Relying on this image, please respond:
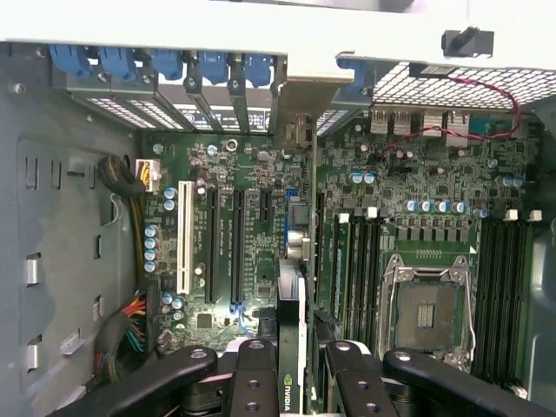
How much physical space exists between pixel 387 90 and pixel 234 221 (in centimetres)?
14.0

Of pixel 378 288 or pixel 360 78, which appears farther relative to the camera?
pixel 378 288

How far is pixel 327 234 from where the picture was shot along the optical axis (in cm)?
27.1

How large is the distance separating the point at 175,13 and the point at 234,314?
0.214m

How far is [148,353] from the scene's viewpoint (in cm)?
24.4

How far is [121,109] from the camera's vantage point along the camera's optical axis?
0.191 m

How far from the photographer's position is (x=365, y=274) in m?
0.273

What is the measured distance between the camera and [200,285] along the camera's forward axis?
0.266 metres

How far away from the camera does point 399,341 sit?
0.909 feet

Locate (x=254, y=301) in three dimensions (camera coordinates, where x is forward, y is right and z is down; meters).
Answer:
(0.270, -0.018, 0.071)

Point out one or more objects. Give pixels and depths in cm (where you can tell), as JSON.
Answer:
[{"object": "motherboard", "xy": [260, 174], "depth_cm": 26.6}, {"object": "blue clips", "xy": [212, 66], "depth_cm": 14.4}, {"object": "gpu", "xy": [288, 326]}]

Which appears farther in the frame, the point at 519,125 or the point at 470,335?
the point at 470,335

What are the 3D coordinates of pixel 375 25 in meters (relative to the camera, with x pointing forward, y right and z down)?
(0.119, 0.034, -0.065)

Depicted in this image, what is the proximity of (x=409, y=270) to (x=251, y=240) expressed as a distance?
0.129m

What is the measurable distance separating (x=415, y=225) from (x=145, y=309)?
216 mm

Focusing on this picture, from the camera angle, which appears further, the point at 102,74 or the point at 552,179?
the point at 552,179

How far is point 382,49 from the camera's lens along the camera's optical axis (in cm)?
11.9

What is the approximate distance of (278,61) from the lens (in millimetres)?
153
